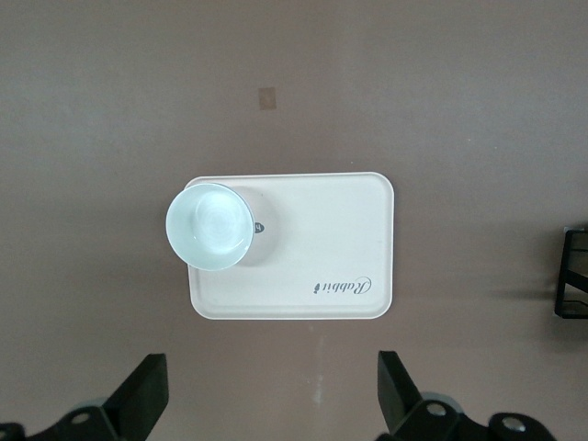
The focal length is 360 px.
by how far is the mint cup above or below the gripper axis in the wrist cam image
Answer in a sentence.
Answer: You need 3.7 cm up.
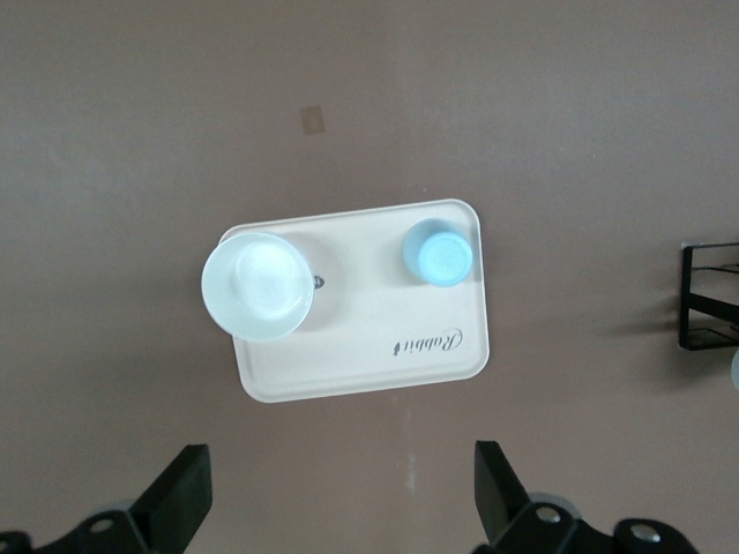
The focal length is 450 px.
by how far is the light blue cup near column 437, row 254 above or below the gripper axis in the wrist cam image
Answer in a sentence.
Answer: You need 6.5 cm up.
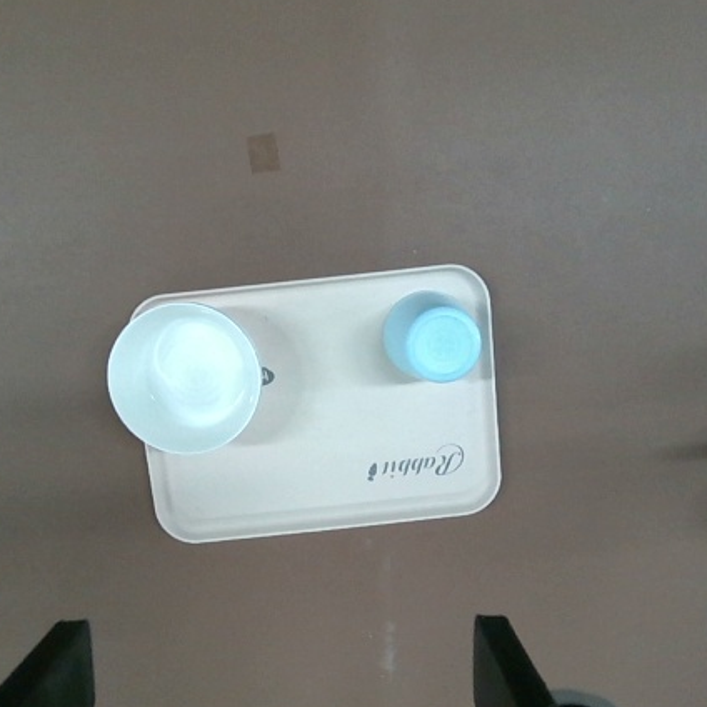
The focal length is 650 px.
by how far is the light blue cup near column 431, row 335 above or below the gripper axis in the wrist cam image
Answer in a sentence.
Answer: You need 7.1 cm up.
